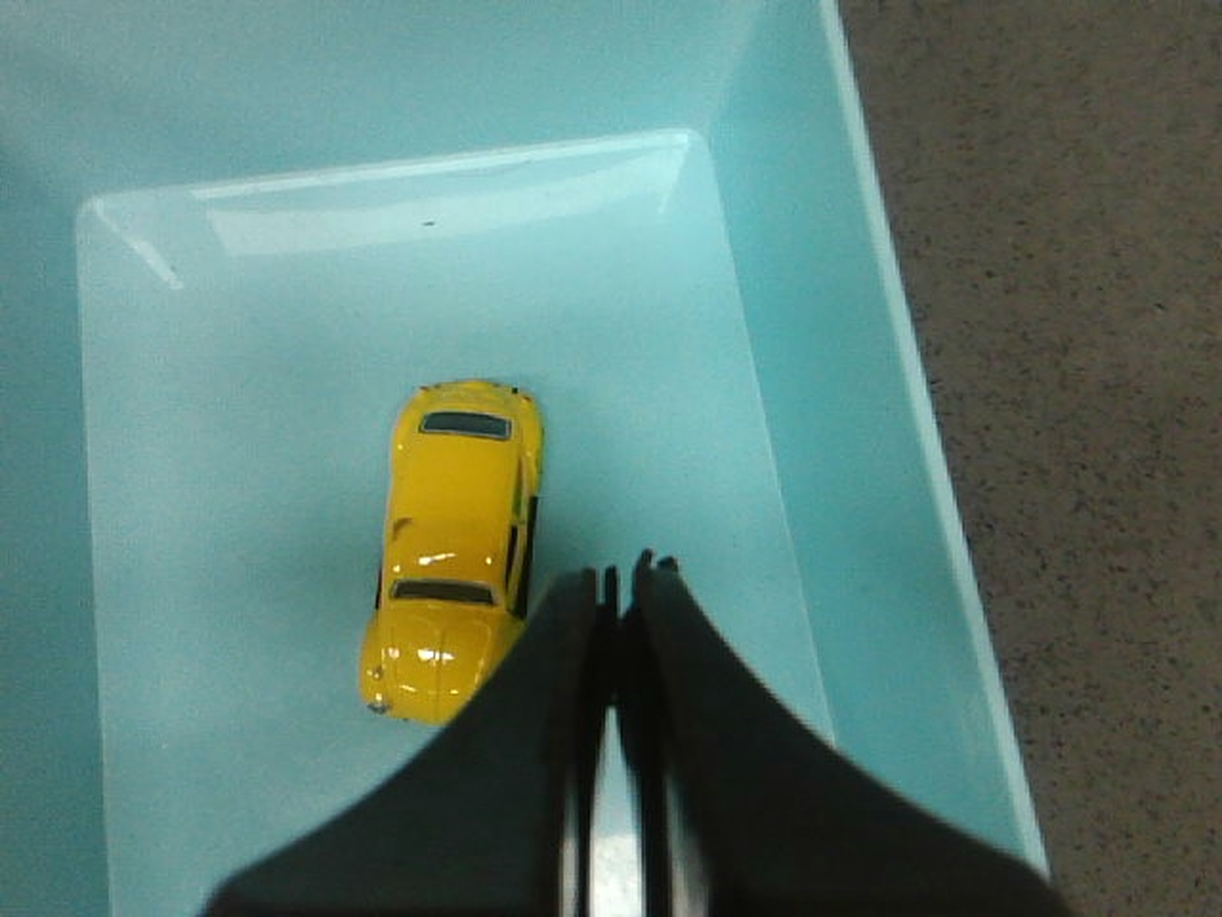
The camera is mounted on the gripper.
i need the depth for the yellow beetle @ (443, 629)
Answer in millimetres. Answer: About 266mm from the camera.
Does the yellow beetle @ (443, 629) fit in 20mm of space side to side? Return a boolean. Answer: False
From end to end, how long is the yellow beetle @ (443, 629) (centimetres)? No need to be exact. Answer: close to 10cm
